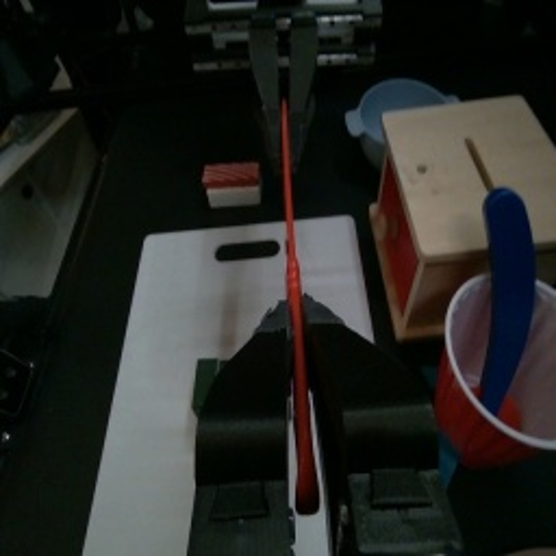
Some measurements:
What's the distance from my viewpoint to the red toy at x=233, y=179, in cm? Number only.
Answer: 44.7
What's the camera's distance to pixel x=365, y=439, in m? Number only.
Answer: 0.071
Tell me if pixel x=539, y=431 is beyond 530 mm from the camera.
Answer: no
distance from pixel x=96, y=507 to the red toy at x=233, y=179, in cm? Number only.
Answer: 30.8
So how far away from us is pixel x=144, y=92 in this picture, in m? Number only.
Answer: 0.604
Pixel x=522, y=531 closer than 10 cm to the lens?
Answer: no
